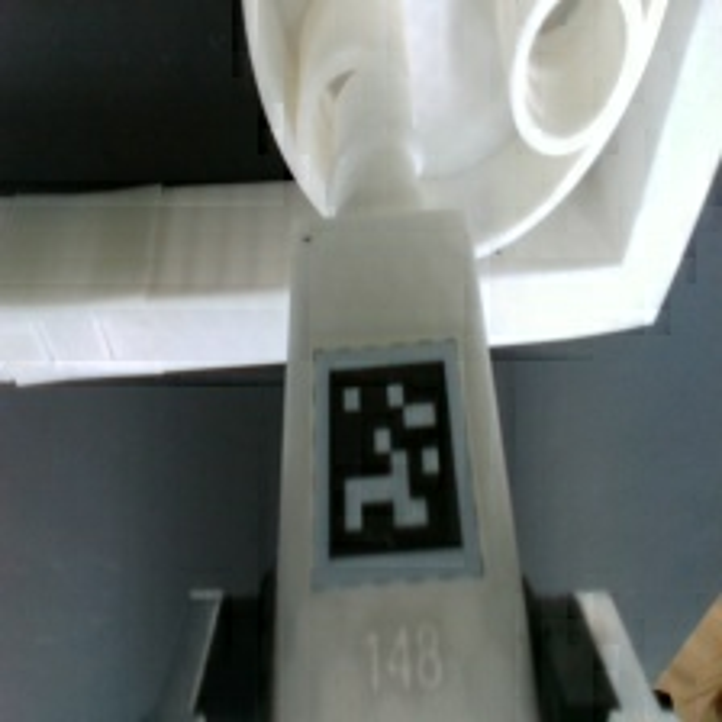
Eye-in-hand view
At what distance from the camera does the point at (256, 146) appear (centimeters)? 17.1 cm
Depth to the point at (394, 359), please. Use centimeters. 8.3 cm
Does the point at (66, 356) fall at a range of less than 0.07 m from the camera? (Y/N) N
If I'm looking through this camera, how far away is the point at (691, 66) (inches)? 5.2 in
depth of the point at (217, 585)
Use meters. 0.314 m
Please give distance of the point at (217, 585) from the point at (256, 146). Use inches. 7.6 in
